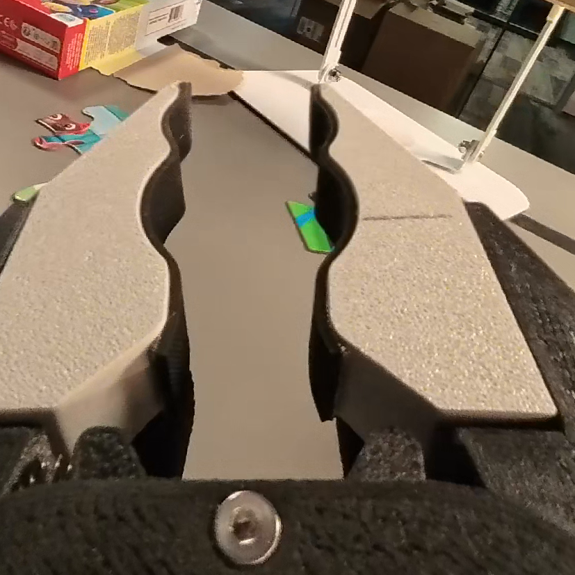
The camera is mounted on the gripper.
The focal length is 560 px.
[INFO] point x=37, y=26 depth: 31 cm.
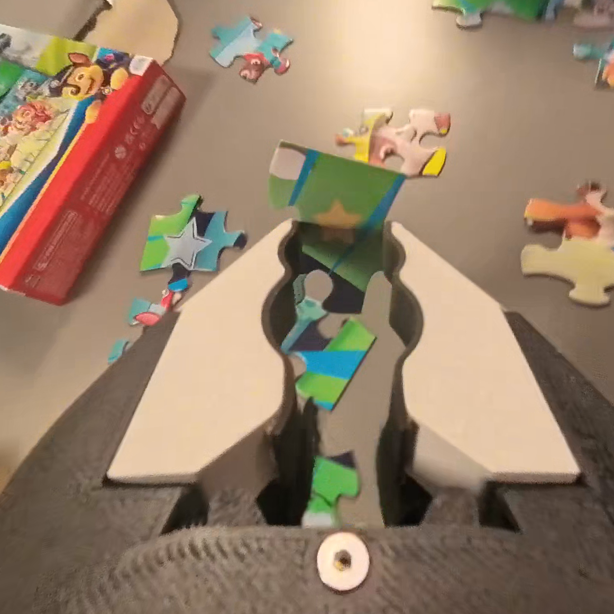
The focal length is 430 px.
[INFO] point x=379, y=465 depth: 22 cm.
